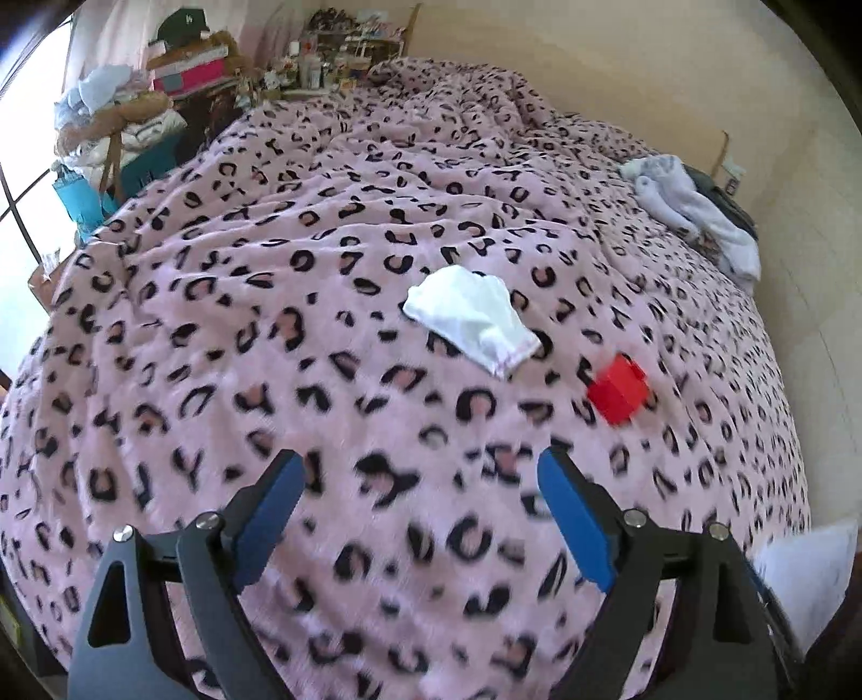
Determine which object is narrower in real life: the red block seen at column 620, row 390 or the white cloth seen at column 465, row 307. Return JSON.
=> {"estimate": "red block"}
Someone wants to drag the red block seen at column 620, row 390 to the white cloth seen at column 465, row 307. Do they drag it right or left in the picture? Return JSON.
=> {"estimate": "left"}
